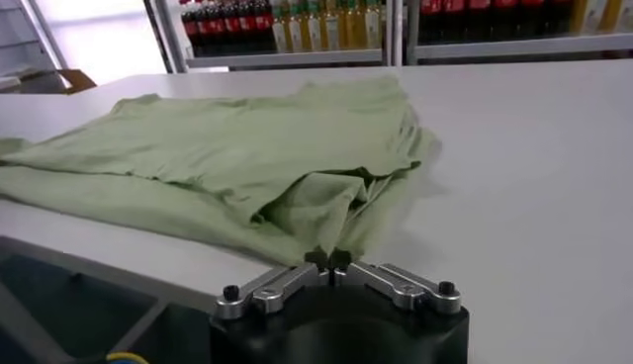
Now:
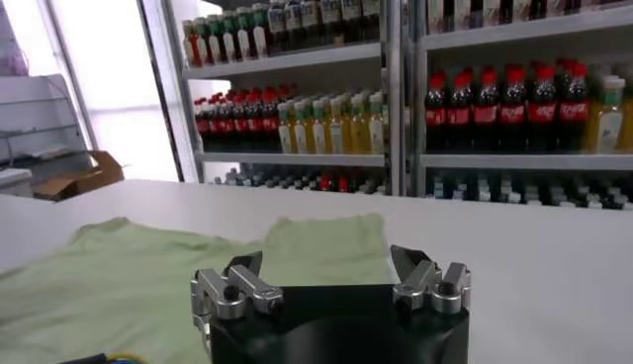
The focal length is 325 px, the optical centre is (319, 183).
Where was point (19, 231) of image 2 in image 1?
[52, 113]
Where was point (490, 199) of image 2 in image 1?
hidden
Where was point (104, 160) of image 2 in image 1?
[77, 80]
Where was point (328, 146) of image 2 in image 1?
[324, 43]
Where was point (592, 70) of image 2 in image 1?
out of view
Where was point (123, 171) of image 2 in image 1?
hidden
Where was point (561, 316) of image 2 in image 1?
[544, 116]
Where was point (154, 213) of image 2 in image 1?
[178, 92]
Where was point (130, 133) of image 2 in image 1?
[102, 48]
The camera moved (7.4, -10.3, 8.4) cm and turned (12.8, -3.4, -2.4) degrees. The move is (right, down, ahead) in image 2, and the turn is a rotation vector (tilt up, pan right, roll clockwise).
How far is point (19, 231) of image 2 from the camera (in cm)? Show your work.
Match in image 1: (52, 113)
Lens distortion: small
Without the rotation = (52, 113) rotated by (-12.8, 3.4, 2.4) degrees = (90, 178)
Disparity in x = 90 − 19 = 71 px
Pixels from centre = 90 − 319 = -229 px
Depth = (focal length × move right − pixels from centre × move ahead) / disparity = (325 × 7.4 − (-229) × 8.4) / 71 = (2405 − (-1923.6)) / 71 = 4328.6 / 71 = 61.0 cm
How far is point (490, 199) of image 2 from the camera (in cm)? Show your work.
Match in image 1: hidden, so can't triangulate
Depth by eye ≈ 102.6 cm
